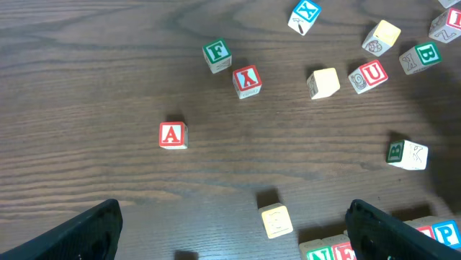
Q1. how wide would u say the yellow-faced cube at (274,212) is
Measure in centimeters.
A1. 3.0 centimetres

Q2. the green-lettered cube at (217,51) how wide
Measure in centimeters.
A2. 3.4 centimetres

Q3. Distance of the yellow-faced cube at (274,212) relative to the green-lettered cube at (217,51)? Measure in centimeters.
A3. 21.6 centimetres

